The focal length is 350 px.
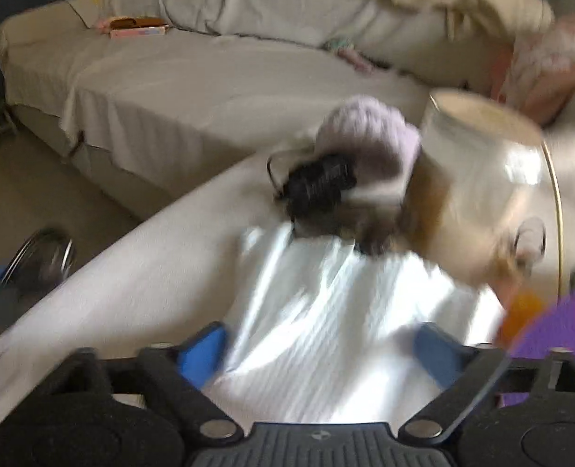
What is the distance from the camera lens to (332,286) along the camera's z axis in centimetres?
14.1

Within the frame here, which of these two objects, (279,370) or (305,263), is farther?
(305,263)

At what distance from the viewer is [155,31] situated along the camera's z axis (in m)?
1.079

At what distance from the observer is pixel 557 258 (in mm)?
229

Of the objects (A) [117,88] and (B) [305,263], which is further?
(A) [117,88]

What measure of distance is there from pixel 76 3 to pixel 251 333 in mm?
2169

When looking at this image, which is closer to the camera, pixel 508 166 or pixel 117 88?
pixel 508 166

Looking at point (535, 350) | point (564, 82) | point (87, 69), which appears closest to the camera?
point (535, 350)

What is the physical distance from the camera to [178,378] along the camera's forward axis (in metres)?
0.078

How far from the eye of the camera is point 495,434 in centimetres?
4.8

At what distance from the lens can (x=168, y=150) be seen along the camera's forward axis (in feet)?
2.052

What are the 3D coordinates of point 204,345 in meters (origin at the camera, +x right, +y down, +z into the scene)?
(-0.028, 0.037, 0.110)

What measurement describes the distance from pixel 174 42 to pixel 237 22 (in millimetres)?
258

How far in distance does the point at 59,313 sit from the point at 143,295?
54mm

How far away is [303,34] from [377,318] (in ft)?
3.521

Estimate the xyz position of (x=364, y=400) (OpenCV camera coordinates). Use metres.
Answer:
(0.027, 0.060, 0.112)

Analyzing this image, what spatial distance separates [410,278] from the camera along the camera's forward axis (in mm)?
131

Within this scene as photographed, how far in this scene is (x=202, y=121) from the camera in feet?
1.844

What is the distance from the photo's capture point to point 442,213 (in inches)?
7.01

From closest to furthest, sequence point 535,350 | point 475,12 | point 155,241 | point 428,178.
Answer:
point 535,350 → point 428,178 → point 155,241 → point 475,12

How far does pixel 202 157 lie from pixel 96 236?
0.592 m

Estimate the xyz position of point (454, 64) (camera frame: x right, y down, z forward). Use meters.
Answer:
(0.424, -0.451, 0.759)
